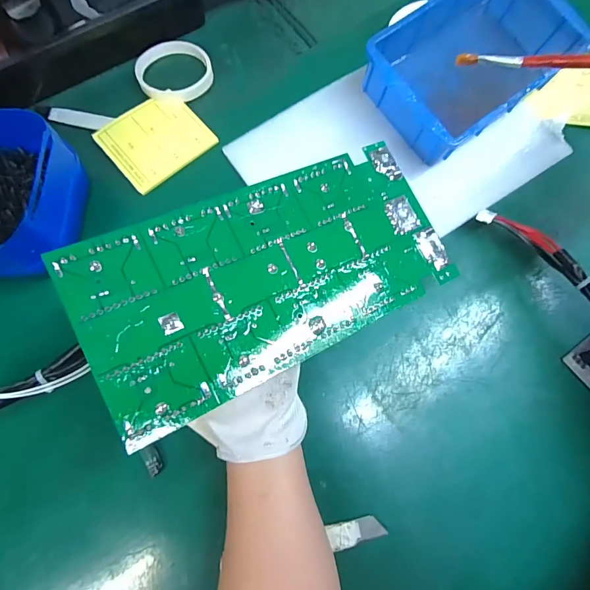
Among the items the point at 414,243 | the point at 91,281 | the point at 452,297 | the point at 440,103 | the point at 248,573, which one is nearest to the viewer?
the point at 91,281

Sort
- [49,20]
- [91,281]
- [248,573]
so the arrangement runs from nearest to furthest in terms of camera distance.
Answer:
[91,281]
[248,573]
[49,20]

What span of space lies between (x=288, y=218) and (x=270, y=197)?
22mm

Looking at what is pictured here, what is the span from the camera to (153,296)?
25.7cm

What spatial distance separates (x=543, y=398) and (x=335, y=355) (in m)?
0.196

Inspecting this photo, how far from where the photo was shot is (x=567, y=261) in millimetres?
341

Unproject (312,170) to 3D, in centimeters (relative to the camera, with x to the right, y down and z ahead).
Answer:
(1.4, -10.3, 31.5)

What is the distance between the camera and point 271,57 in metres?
0.470

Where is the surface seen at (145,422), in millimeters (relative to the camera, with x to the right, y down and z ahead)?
(-92, 79, 235)

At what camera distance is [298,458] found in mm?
308

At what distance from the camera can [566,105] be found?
0.445 m

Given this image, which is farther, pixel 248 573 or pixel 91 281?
pixel 248 573

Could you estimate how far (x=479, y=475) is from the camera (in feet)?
1.098

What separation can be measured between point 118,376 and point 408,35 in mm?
411

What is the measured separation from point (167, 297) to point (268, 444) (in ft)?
0.430

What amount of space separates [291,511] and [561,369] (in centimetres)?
28.1

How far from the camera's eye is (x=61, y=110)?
45.3 cm

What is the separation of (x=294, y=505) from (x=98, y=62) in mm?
534

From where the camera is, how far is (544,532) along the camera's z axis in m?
0.321

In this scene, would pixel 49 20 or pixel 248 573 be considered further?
pixel 49 20

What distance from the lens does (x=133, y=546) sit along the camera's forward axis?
1.066 feet

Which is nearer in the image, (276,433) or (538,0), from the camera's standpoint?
(276,433)

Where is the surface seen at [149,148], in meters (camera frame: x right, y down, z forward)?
(-0.163, -0.164, 0.425)
